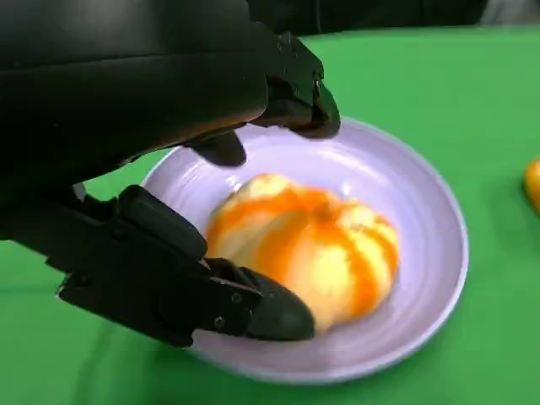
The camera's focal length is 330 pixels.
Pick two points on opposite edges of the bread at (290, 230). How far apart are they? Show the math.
Real span ≈ 10.2 cm
Edge pixels: (236, 192), (385, 298)
Apparent span = √((385 - 236)² + (298 - 192)²) = 183 px
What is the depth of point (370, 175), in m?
0.249
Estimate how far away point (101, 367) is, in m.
0.165
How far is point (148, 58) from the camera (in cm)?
6.3
